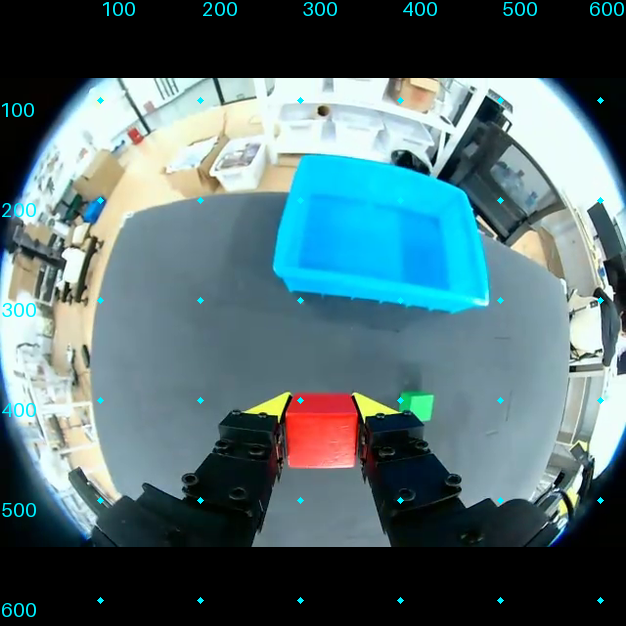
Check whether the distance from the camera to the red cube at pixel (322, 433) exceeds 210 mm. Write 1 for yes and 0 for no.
0
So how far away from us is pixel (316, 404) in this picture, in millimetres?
99
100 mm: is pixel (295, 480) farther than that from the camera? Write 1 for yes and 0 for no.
1
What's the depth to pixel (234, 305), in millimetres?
230
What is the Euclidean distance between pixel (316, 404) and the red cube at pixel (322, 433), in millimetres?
16
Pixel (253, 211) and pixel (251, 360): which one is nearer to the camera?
pixel (251, 360)
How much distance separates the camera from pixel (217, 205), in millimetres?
255
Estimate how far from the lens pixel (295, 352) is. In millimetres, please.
225
